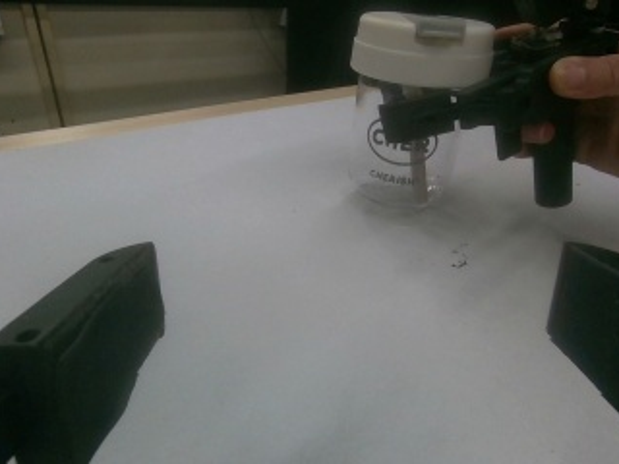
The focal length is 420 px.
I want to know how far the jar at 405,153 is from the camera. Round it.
The camera is 10 in from the jar at 405,153.
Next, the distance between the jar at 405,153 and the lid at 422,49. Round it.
Around 2 in, point to point.
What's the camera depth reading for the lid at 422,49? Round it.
Around 9 in.
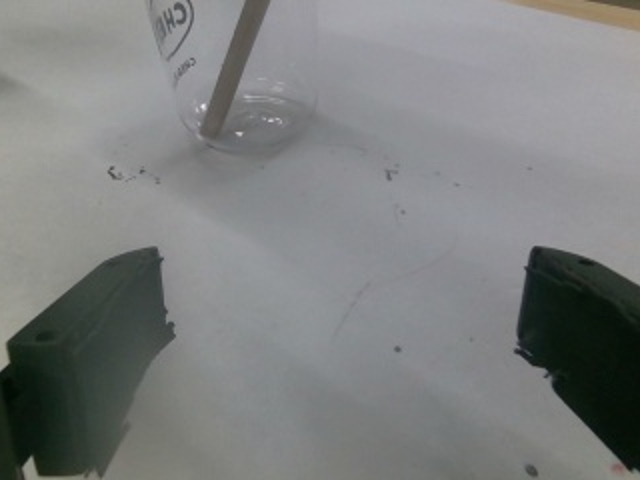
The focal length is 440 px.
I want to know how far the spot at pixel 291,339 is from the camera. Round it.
The camera is 6 in from the spot at pixel 291,339.
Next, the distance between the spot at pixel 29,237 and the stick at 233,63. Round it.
Around 5 in, point to point.
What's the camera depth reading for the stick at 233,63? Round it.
Around 8 in.
